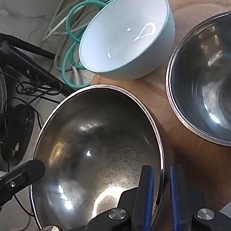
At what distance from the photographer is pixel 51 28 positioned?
0.441 m

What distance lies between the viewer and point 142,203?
8.7 cm

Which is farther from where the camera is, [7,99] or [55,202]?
[7,99]

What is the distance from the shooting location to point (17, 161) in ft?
1.352

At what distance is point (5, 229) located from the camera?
15.20 inches

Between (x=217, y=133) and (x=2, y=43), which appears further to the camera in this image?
(x=2, y=43)

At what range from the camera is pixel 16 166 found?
16.47 inches

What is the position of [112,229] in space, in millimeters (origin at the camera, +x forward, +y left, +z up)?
(71, 3, -41)

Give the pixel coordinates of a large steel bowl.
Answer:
(97, 152)

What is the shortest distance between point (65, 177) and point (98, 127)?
63 millimetres

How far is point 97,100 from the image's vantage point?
193mm

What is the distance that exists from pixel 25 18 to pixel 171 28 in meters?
0.343

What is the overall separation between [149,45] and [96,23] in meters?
0.102

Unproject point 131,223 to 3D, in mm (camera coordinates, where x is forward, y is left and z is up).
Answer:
(77, -5, -42)

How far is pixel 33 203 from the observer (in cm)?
18.8

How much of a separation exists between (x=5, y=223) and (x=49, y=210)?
1.017 ft

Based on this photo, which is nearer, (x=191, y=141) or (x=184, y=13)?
(x=191, y=141)

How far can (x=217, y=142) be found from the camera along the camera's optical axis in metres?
0.116
